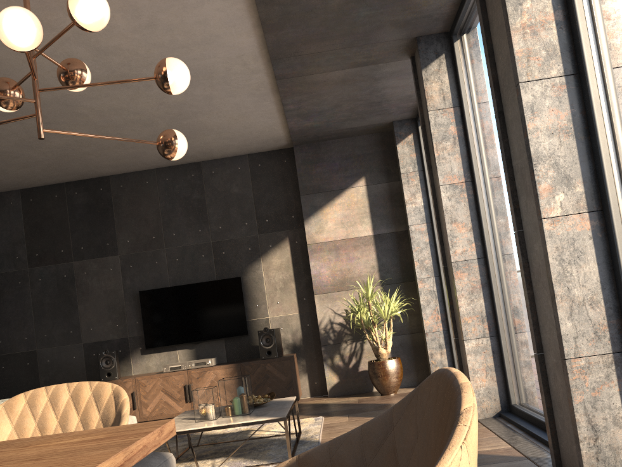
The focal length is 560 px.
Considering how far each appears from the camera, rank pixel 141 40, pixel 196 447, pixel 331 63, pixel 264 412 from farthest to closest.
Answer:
1. pixel 331 63
2. pixel 196 447
3. pixel 141 40
4. pixel 264 412

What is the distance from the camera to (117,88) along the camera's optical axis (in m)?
4.82

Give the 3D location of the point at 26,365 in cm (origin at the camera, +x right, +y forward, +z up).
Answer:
(-353, 679, -163)

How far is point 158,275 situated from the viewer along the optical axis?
22.6ft

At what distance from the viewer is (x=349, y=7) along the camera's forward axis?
403 centimetres

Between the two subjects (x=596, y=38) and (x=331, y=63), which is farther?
(x=331, y=63)

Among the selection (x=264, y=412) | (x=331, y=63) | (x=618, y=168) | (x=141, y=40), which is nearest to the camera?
(x=618, y=168)

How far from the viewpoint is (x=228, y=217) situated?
6.94 meters

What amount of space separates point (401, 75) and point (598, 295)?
11.1 feet

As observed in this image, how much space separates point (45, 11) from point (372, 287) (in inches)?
167

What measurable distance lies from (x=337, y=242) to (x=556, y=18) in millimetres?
4285

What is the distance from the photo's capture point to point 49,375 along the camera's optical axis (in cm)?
675

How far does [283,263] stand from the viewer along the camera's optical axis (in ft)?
22.4

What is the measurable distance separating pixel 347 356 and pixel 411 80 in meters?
3.07

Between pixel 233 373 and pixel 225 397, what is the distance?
2346 millimetres

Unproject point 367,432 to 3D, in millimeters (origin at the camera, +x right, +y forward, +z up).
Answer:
(81, 784, -285)

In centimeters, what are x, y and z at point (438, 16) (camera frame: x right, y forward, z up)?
(94, 431, 160)

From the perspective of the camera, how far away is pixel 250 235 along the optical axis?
6.89 metres

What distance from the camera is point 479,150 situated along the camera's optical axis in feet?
14.0

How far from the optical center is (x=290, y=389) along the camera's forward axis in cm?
608

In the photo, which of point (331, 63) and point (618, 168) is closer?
point (618, 168)

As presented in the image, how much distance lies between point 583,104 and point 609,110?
5.6 inches
